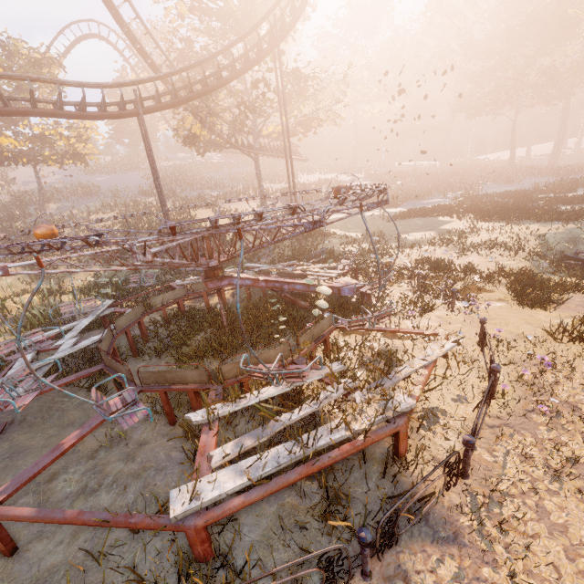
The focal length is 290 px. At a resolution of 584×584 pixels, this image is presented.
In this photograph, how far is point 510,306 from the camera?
29.6ft

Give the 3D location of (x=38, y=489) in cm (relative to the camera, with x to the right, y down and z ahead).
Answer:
(-454, 354, 523)

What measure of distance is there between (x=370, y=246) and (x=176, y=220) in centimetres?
2214

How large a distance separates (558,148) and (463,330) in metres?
64.6

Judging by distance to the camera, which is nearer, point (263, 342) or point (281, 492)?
point (281, 492)

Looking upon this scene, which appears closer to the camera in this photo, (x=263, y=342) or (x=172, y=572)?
(x=172, y=572)

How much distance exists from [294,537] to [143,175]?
58291mm

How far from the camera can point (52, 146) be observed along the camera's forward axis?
2947cm

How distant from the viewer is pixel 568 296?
923 centimetres

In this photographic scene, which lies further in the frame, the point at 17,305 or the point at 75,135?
the point at 75,135

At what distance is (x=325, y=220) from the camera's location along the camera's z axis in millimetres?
4324

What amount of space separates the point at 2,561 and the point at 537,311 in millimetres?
12523

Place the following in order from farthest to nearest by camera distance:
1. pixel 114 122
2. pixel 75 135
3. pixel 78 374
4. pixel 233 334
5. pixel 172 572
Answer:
pixel 114 122 → pixel 75 135 → pixel 233 334 → pixel 78 374 → pixel 172 572

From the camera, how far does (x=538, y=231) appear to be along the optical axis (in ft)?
47.0

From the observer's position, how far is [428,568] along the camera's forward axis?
132 inches

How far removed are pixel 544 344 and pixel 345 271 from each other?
6.75 m

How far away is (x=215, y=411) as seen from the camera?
17.0 feet

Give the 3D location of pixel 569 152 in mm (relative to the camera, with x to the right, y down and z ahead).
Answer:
(66134, -33121, 69500)

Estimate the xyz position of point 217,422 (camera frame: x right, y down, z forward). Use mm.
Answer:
(-1275, 2230, 5008)

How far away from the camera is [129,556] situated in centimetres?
396

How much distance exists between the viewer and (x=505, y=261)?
41.7 ft

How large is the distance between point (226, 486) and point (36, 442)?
5816 mm

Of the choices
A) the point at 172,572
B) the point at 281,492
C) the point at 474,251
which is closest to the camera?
the point at 172,572
